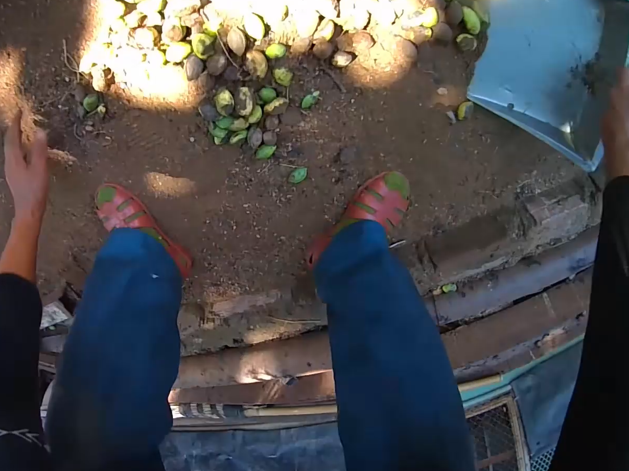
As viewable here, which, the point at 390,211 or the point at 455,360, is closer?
the point at 390,211

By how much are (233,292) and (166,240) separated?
0.200 meters

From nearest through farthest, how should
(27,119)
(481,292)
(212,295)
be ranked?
1. (27,119)
2. (481,292)
3. (212,295)

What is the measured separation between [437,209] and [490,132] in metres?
0.181

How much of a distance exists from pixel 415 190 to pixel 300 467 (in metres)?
1.067

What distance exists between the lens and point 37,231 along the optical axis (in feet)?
1.003

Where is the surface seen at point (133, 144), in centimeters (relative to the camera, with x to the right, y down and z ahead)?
(-27.6, -14.6, 42.8)

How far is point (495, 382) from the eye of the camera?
927 mm

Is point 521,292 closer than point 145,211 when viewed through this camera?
No

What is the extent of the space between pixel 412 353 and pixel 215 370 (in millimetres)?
514

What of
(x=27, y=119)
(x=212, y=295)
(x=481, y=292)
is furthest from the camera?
(x=212, y=295)

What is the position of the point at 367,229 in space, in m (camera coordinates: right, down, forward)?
(0.083, -0.009, 0.498)

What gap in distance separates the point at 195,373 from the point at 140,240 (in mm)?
411

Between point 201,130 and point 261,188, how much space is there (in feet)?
0.458

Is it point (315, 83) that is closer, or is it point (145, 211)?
point (315, 83)

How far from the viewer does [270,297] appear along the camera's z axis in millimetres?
643

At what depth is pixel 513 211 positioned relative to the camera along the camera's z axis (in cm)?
58.1

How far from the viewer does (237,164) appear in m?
0.485

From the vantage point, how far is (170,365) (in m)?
0.402

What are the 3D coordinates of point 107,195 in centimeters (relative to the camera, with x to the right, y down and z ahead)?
(-35.0, -7.2, 46.4)

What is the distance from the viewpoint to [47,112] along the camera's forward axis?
34.6cm

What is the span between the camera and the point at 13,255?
0.269 meters

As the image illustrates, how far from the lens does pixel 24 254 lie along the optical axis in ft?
0.921
